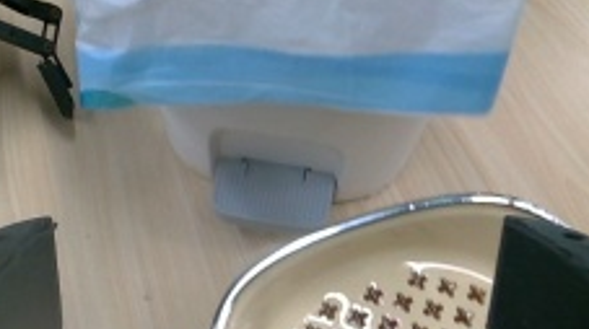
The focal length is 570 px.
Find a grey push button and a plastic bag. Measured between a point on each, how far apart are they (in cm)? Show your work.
Grey push button: at (273, 195), depth: about 32.1 cm
Plastic bag: at (315, 3), depth: about 16.9 cm
Gap in the image plane: about 5.3 cm
Depth gap = 32.1 - 16.9 = 15.2 cm
Total distance = sqrt(gap in the image plane^2 + depth gap^2) = sqrt(5.3^2 + 15.2^2) = 16.1 cm
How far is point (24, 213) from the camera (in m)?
0.356
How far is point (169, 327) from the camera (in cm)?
31.7
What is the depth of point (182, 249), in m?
0.339
